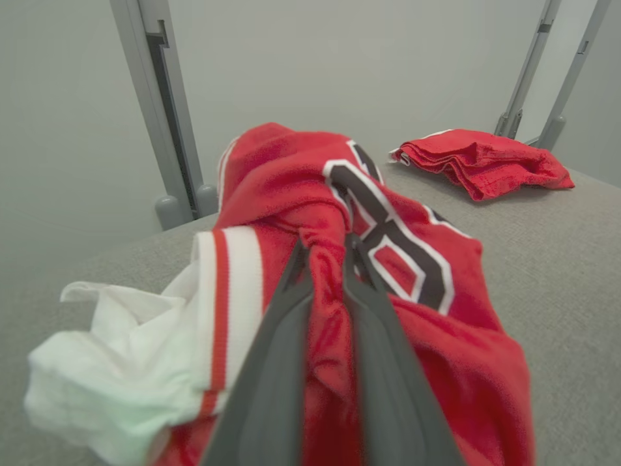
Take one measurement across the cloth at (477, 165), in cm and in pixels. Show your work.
Physical size ≈ 20.9 cm
Edge pixels: (400, 147), (567, 187)
Size in the image = √((567 - 400)² + (187 - 147)²) = 172 px
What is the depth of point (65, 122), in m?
0.406
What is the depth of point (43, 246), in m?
0.460
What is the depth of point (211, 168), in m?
0.569
